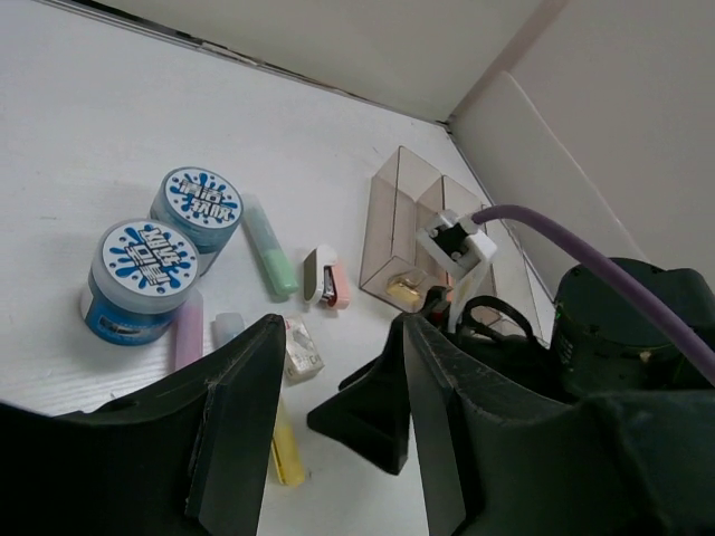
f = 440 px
camera range to the pink stapler located at (327, 277) ... 43.7 centimeters
nearest pick (the green highlighter located at (268, 246), the jars located at (140, 265)) ... the jars
viewer distance to pixel (634, 235) ... 72.1 centimeters
pixel (258, 34) range from camera ... 60.4 centimeters
shallower of pixel (83, 204) and pixel (30, 362) ... pixel (30, 362)
